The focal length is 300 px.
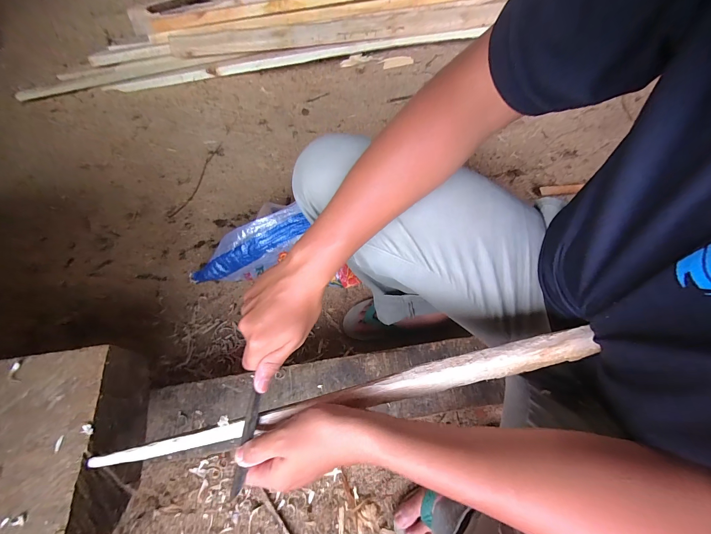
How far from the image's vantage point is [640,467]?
8.18 inches

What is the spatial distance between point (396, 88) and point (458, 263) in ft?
3.290

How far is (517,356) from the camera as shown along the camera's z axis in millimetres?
305

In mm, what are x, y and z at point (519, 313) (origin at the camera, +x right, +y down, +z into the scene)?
(218, 62, 397)

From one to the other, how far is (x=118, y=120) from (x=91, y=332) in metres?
0.845

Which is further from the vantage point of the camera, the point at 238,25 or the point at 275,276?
the point at 238,25

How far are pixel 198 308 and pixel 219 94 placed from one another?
929 millimetres

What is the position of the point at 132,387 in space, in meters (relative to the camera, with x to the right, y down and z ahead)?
(-0.295, 0.158, 0.396)

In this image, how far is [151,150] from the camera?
3.344 ft

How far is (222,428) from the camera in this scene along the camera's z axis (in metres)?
0.310

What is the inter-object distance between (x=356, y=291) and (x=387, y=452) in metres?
0.516

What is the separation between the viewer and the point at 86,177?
0.951m

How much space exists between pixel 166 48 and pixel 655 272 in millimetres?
1597

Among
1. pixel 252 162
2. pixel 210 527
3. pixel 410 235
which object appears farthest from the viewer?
pixel 252 162

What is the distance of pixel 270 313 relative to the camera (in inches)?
12.23

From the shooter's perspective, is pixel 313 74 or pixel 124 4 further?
pixel 124 4

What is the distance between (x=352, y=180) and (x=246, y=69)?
1.216m

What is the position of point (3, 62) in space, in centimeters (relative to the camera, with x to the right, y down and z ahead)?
(-143.4, -83.1, 122.1)

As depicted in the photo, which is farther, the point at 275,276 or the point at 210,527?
the point at 210,527

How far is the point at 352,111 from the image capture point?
1099 millimetres

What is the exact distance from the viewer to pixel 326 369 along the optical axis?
1.726 feet

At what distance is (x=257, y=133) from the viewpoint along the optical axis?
3.544ft

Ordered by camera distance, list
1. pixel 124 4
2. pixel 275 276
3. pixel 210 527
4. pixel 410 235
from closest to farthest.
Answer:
pixel 275 276 < pixel 410 235 < pixel 210 527 < pixel 124 4
